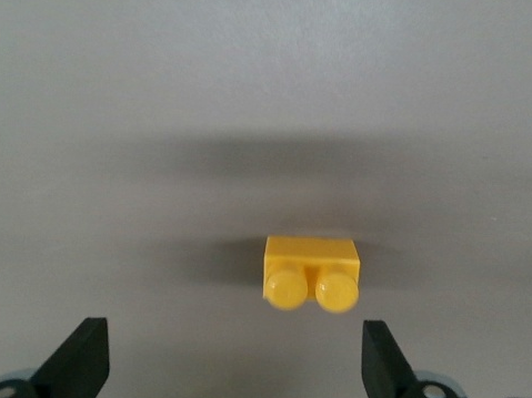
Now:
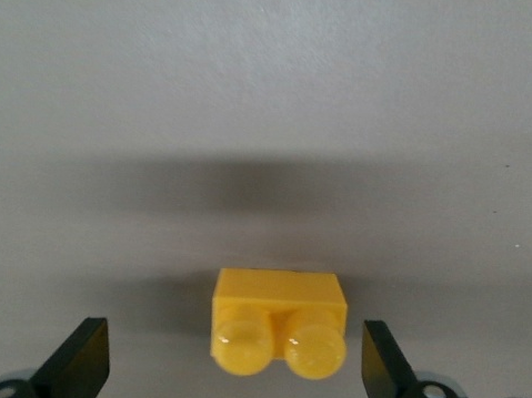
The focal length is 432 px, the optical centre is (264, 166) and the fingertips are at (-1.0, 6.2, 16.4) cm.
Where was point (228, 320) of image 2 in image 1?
[275, 271]
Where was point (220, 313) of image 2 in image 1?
[269, 266]
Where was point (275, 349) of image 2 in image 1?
[309, 291]
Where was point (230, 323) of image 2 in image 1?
[276, 273]
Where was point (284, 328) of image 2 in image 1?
[315, 277]
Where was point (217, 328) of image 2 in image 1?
[267, 277]
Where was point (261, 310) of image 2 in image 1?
[298, 264]
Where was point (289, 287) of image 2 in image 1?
[318, 248]
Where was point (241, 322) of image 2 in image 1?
[284, 272]
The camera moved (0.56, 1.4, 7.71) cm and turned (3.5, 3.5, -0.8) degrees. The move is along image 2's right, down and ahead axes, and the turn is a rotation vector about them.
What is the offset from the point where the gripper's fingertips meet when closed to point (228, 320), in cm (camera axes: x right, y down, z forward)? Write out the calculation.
Match in image 1: (275, 271)
Lens distortion: small
Corrected for the turn = (275, 271) rotated by (-3.5, -3.5, 0.8) degrees = (247, 299)
Shift in y = 299 - 320 = -21 px
Pixels from centre = 299 - 166 = 133 px
Depth = (focal length * move down - pixels from centre * move ahead) / shift = (432 * 1.4 - 133 * 7.71) / (-21) = (604.8 - 1025.43) / (-21) = -420.63 / (-21) = 20.0 cm
Right of the camera = (x - centre x) * depth / focal length = (228 - 264) * 20.0 / 432 = -1.7 cm
Down from the camera = (y - centre y) * depth / focal length = (320 - 166) * 20.0 / 432 = 7.1 cm
From the fingertips = (right, down, depth) - fingertips = (-1.7, 7.1, 20.0) - (-1.0, 6.2, 16.4) = (-0.7, 0.9, 3.6) cm
Between the fingers? no
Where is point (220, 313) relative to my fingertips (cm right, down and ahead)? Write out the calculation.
Match in image 1: (269, 266)
Lens distortion: small
Corrected for the turn = (269, 266) rotated by (-3.5, -3.5, 0.8) degrees = (241, 294)
Shift in x = 241 - 220 = 21 px
Pixels from centre = 241 - 264 = -23 px
Depth = (focal length * move right - pixels from centre * move ahead) / shift = (432 * 0.56 - (-23) * 7.71) / 21 = (241.92 - (-177.33)) / 21 = 419.25 / 21 = 20.0 cm
Right of the camera = (x - centre x) * depth / focal length = (220 - 264) * 20.0 / 432 = -2.0 cm
Down from the camera = (y - centre y) * depth / focal length = (313 - 166) * 20.0 / 432 = 6.8 cm
From the fingertips = (right, down, depth) - fingertips = (-2.0, 6.8, 20.0) - (-1.0, 6.2, 16.4) = (-1.0, 0.6, 3.6) cm
Between the fingers? no
